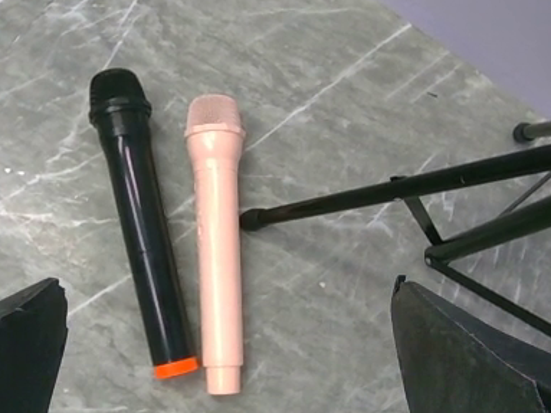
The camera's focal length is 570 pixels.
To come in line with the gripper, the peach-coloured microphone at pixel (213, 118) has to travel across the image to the right.
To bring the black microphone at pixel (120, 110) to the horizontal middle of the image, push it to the right.
